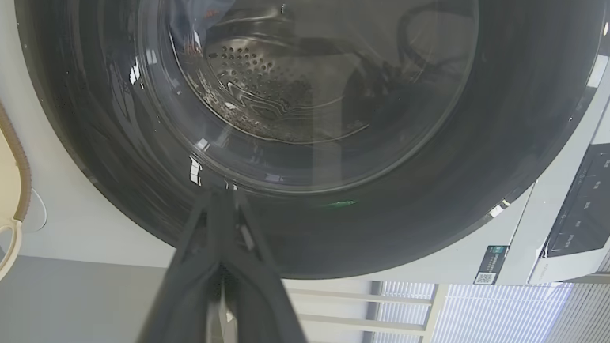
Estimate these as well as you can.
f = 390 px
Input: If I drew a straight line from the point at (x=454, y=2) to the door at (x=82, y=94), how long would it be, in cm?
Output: 31.8 cm
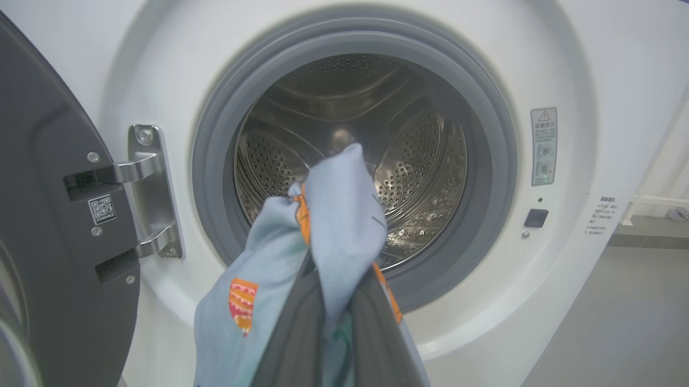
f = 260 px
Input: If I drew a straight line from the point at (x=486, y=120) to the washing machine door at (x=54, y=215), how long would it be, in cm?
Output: 32.5 cm
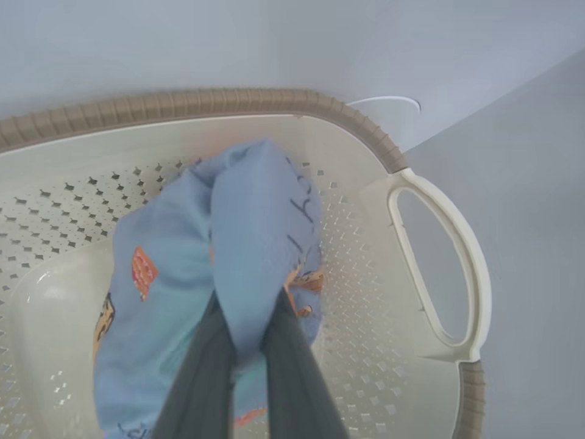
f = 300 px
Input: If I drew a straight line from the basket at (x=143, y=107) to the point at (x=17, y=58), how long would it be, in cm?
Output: 5.1 cm
